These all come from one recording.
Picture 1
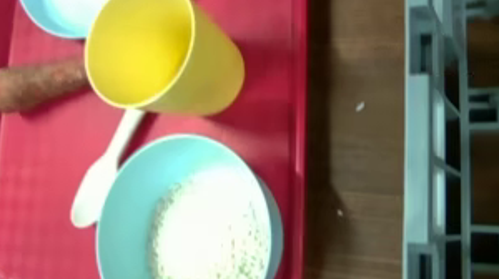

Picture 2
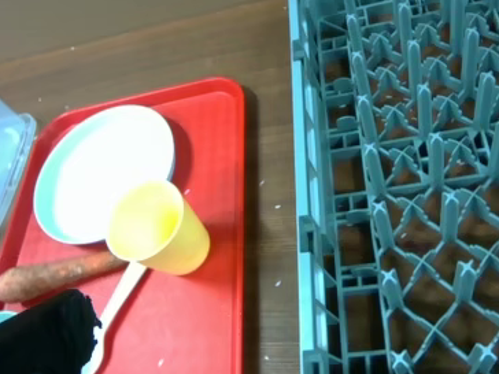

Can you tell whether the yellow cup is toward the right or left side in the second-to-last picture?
Left

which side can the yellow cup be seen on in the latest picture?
Left

